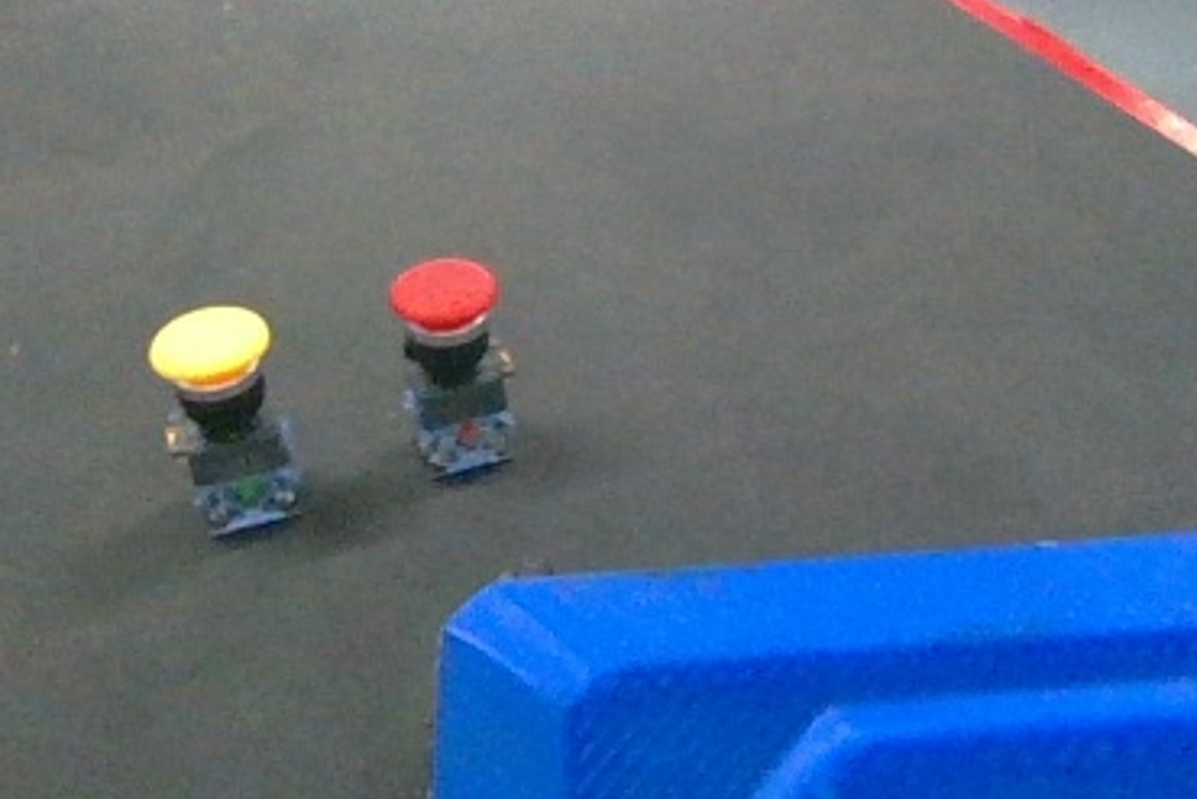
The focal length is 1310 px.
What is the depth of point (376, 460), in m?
0.51
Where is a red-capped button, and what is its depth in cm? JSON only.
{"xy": [444, 295], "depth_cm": 46.7}
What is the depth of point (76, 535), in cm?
47.4
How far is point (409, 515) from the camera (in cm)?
48.2
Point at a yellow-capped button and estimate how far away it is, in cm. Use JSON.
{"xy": [205, 350], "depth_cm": 43.8}
